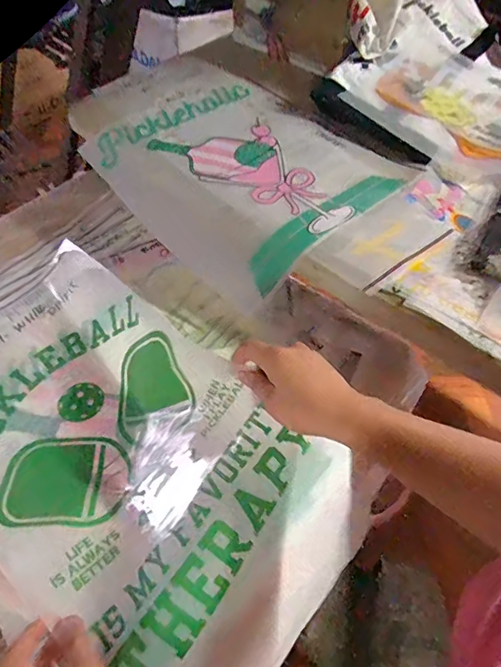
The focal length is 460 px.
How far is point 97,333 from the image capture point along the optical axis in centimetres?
59.6

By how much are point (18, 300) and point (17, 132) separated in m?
0.83

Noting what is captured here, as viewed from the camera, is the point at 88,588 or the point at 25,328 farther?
the point at 25,328

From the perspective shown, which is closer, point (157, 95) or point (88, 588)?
point (88, 588)

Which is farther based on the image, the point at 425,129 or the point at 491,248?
the point at 425,129

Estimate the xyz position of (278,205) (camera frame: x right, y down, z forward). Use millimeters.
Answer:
(36, -165, 597)

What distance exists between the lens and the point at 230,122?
2.402ft

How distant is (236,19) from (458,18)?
40.8 cm

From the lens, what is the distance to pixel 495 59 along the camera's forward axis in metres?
0.85

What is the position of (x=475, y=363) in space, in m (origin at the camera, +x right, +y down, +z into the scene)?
(0.229, 0.030, 0.472)

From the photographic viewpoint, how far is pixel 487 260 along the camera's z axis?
533mm

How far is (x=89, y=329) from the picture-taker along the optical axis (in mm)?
601

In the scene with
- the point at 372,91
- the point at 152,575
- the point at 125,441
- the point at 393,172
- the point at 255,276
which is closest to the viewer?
the point at 152,575

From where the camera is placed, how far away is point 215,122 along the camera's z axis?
0.73 metres

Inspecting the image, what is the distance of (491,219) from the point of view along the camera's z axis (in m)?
0.59

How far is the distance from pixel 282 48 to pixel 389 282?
584 mm

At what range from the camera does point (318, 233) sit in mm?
570

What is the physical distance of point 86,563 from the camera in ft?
1.39

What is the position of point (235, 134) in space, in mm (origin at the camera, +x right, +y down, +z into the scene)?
(-23, -306, 715)

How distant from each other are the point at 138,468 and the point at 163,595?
0.13 metres

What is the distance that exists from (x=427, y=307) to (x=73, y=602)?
0.44 meters

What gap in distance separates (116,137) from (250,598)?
64.3 centimetres

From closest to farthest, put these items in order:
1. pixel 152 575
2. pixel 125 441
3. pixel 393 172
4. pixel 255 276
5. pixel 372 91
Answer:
pixel 152 575, pixel 125 441, pixel 255 276, pixel 393 172, pixel 372 91
